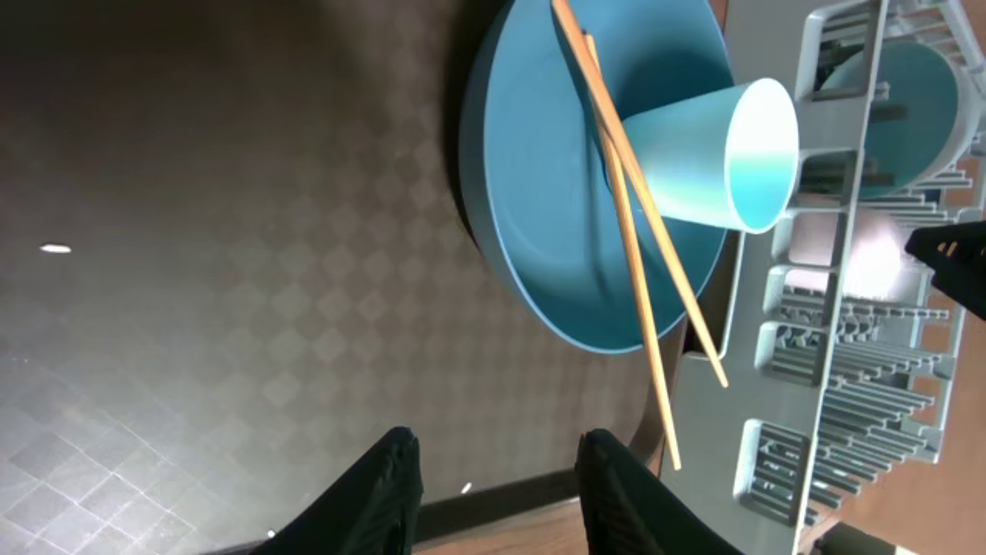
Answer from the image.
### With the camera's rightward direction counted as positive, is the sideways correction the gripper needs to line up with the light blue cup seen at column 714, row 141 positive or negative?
Positive.

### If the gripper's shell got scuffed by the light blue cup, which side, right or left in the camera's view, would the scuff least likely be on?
Left.

